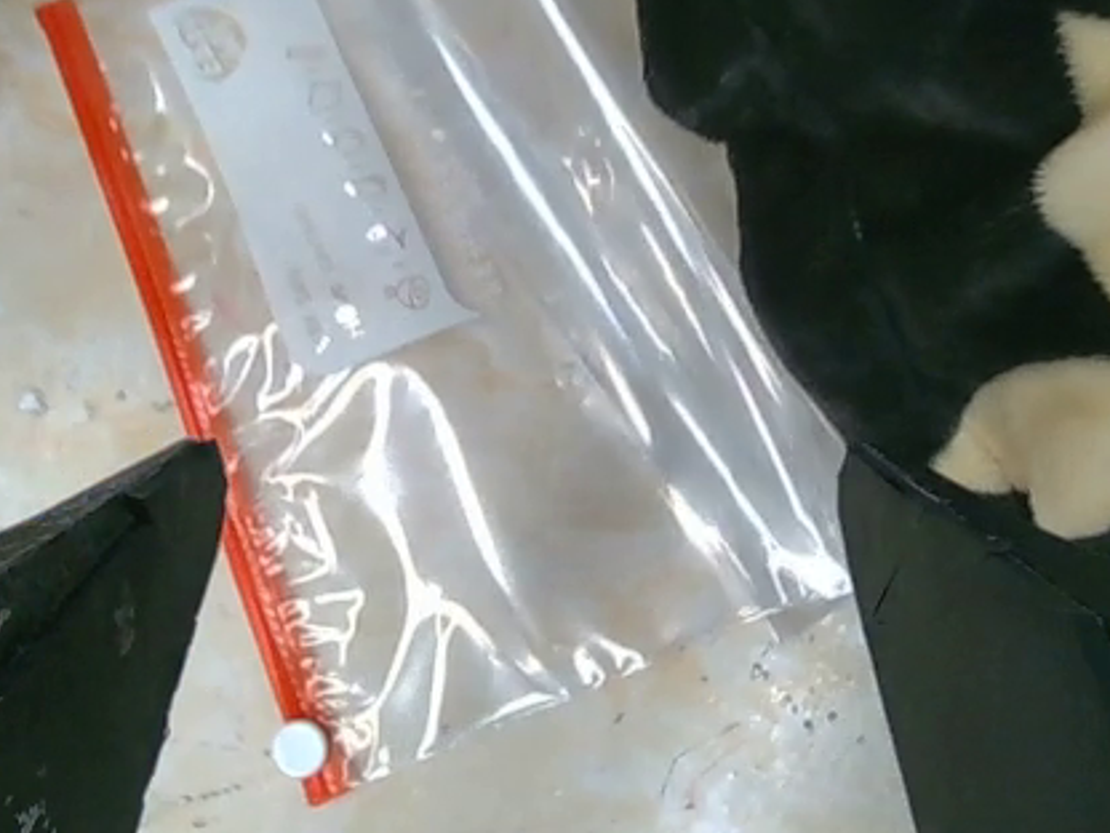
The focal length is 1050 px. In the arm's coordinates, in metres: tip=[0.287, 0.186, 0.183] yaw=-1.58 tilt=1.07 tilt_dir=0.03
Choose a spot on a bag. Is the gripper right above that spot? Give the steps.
Bag: at (524, 455)
Spot straight below the gripper: (569, 493)
Gap right in the picture ≈ -0.013 m
Gap up in the picture ≈ 0.012 m
Picture right, in the arm's axes = (cos(yaw), sin(yaw)) = (cos(-1.58), sin(-1.58)) = (-0.009, -1.000)
Picture up, in the arm's axes = (-sin(yaw), cos(yaw)) = (1.000, -0.009)
Move = gap right × picture right + gap up × picture up = -0.013 × (-0.009, -1.000) + 0.012 × (1.000, -0.009) = (0.012, 0.013) m
New position = tip + move = (0.287, 0.186) + (0.012, 0.013) = (0.299, 0.199) m
Length of the move = √(0.012² + 0.013²) = 0.018 m
Lined up (within 0.02 m)? 0.018 < 0.02, so yes
